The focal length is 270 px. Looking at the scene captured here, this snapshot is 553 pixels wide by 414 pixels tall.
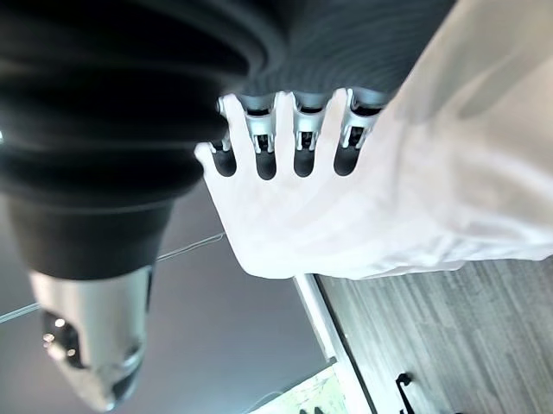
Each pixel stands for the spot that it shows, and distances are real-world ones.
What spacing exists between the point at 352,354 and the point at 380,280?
662 mm

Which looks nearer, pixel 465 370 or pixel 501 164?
pixel 501 164

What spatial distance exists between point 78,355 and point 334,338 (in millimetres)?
1788

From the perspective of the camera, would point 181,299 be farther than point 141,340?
Yes

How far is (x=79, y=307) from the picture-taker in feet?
0.240

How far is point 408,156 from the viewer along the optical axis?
0.224 meters

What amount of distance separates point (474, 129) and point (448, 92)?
0.030 metres

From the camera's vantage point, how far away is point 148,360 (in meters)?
1.468

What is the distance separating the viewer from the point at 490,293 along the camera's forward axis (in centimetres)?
78.4

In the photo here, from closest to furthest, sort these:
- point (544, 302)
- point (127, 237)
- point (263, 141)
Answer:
point (127, 237) → point (263, 141) → point (544, 302)

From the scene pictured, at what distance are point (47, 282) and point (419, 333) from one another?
1282mm

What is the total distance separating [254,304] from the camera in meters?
1.640

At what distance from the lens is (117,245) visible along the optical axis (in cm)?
6.7

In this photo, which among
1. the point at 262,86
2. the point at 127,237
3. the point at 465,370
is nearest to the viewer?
the point at 127,237

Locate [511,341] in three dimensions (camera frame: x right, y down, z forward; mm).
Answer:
(709, 347, 775)

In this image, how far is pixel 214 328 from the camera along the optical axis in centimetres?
157.0

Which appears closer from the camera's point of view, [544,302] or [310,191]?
[310,191]

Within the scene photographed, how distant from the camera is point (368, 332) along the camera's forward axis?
4.491ft

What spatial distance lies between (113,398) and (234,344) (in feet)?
5.330

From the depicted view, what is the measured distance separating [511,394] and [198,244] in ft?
4.677

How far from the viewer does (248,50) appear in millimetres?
61

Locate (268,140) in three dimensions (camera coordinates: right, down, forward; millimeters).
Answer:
(3, -49, 165)

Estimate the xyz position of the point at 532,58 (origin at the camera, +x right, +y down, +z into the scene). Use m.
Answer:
(0.148, -0.089, 0.146)
